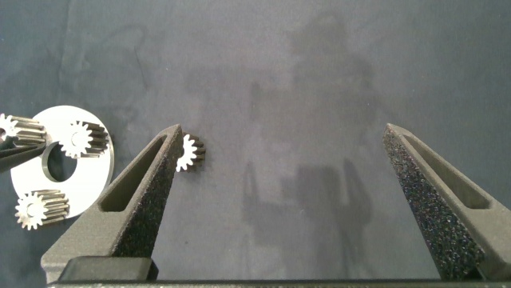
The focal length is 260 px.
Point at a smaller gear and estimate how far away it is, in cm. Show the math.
Pixel: (84, 144)
Opposite edges: (80, 157), (87, 122)
Size in the image = sqrt((87 - 80)^2 + (157 - 122)^2) = 36 px
True size ≈ 4.0 cm
Depth = focal length * true size / size in the image = 260 * 4.0 / 36 = 28.9 cm
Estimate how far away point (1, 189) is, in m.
0.34
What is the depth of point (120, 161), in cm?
31.5
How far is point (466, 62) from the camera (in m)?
0.26
